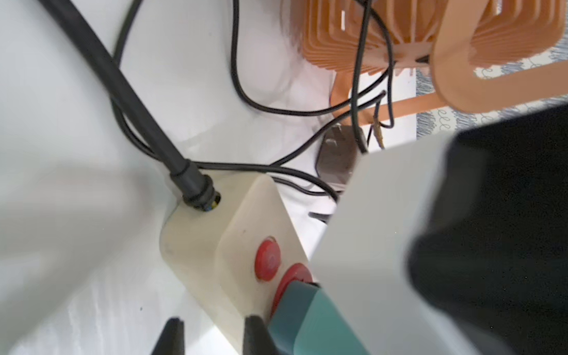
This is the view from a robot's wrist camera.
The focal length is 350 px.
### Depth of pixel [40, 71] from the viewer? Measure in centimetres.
Around 8.2 cm.

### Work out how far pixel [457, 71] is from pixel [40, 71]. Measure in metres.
Around 0.151 m.

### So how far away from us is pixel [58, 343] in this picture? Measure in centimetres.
Around 9.8 cm.

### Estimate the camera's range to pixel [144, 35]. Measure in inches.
Around 4.5 in.

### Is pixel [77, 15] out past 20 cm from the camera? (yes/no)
No.

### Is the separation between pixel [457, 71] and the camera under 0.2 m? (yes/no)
Yes.

